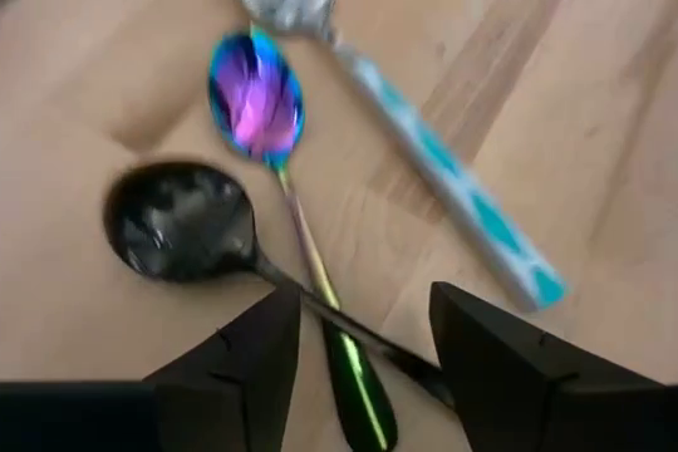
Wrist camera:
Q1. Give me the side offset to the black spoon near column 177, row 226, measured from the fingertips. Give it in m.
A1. Looks like 0.053 m left.

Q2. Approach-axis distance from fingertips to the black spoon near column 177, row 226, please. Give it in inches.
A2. 0.5 in or so.

